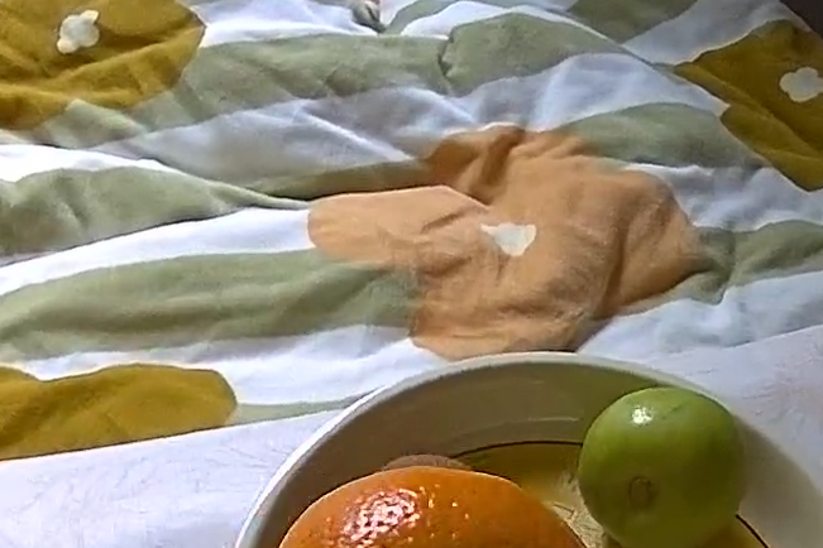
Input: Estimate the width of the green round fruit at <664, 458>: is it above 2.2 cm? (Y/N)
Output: Y
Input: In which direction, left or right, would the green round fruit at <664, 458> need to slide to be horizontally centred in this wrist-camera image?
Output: Left
